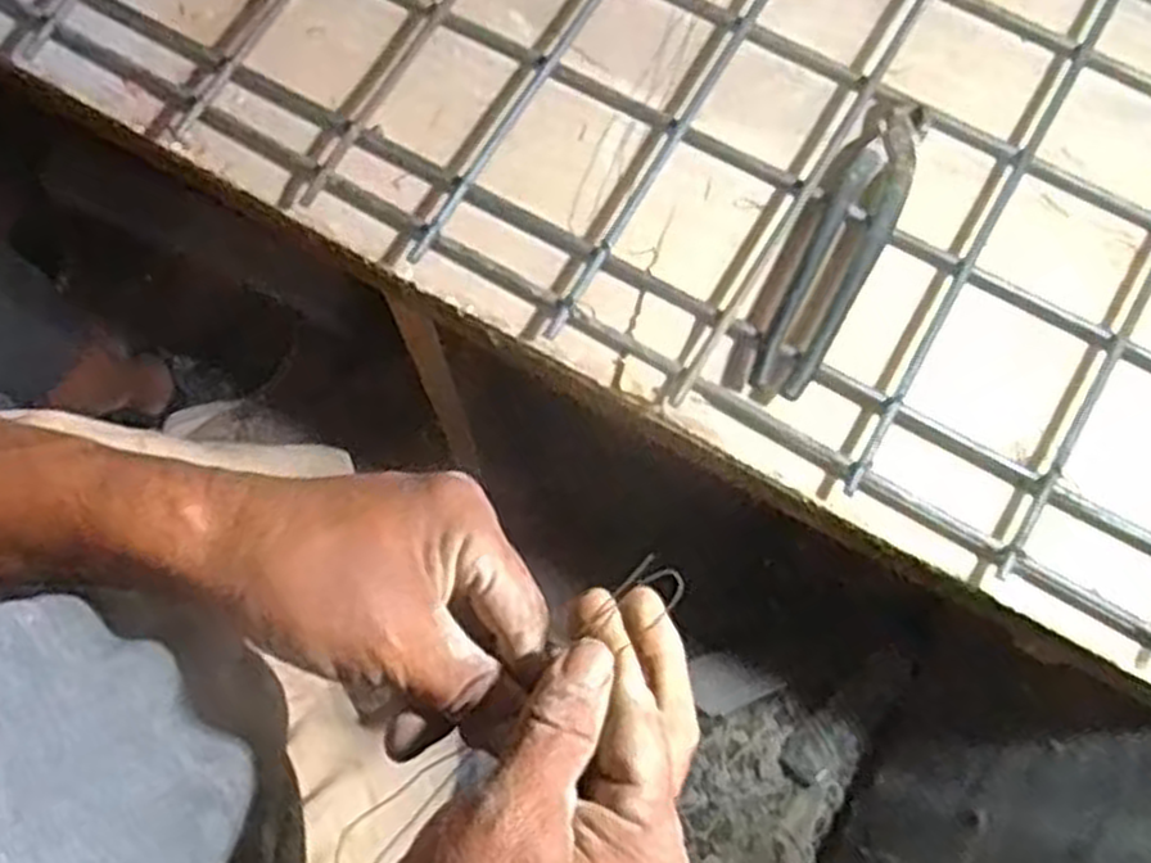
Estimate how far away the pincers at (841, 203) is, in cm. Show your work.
Opposite edges: (901, 104), (783, 397)
Real size ≈ 22.0 cm
Size in the image = √((901 - 783)² + (397 - 104)²) = 316 px
Focal length ≈ 1020 px
Depth = focal length · real size / size in the image = 1020 · 22.0 / 316 = 71.0 cm
